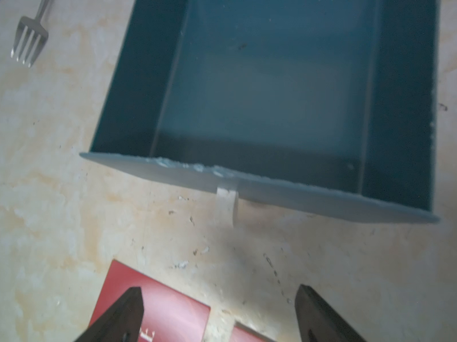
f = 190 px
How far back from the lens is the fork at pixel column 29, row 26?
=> 25.3 cm
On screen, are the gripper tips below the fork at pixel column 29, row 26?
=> Yes
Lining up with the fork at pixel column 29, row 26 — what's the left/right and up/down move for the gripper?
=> Left by 25.4 cm and up by 14.5 cm
